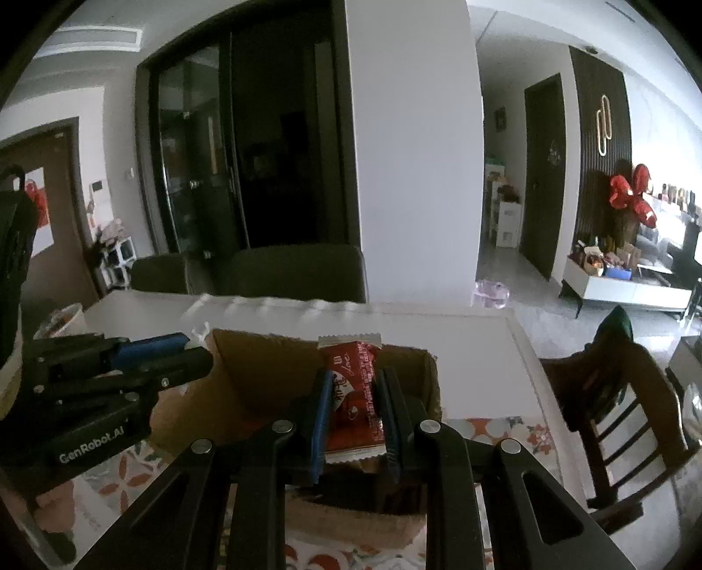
Depth to point column 519, row 138, please.
Answer:
~2.46 m
Depth to point column 548, row 112, please.
Answer:
~1.68 m
Depth to the red snack packet at pixel column 353, row 394, please.
Answer:
~0.11 m
Depth to point column 573, row 245, please.
Answer:
~1.72 m
Depth to point column 441, row 203, please.
Answer:
~1.16 m
Depth to point column 339, row 187, please.
Answer:
~1.31 m
Need the closer of point column 353, row 255 and point column 343, row 329 to the camera.
Answer:
Point column 343, row 329
